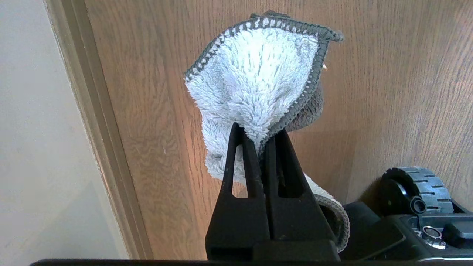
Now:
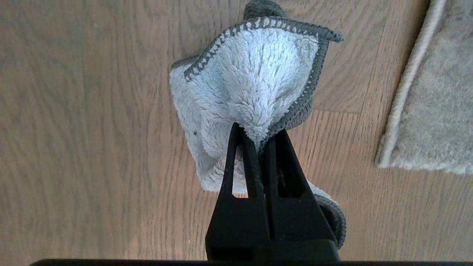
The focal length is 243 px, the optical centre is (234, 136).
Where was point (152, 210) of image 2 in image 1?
[190, 34]
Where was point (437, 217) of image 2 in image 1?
[377, 15]
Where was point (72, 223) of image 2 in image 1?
[148, 48]
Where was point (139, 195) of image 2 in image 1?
[181, 23]
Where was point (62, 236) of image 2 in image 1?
[144, 58]
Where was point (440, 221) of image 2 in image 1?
[380, 18]
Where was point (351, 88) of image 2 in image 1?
out of view
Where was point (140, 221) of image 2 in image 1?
[185, 43]
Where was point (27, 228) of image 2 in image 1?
[127, 54]
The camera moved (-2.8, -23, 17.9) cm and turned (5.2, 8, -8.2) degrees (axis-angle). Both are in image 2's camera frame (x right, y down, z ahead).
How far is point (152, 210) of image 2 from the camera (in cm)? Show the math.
Same point in image 1: (190, 34)
Lens distortion: small
Without the rotation = (190, 34) rotated by (-5.2, -8, 8.2) degrees = (170, 49)
Shift in y = 49 - 210 = -161 px
Pixels from centre = 49 - 136 = -87 px
Depth = (focal length * move down - pixels from centre * move ahead) / shift = (243 * (-23) - (-87) * 17.9) / (-161) = (-5589 - (-1557.3)) / (-161) = -4031.7 / (-161) = 25.0 cm
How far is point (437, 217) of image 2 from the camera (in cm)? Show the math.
Same point in image 1: (377, 15)
Lens distortion: small
Without the rotation = (377, 15) rotated by (-5.2, -8, 8.2) degrees = (343, 65)
Shift in y = 65 - 217 = -152 px
Pixels from centre = 65 - 136 = -71 px
Depth = (focal length * move down - pixels from centre * move ahead) / shift = (243 * (-23) - (-71) * 17.9) / (-152) = (-5589 - (-1270.9)) / (-152) = -4318.1 / (-152) = 28.4 cm
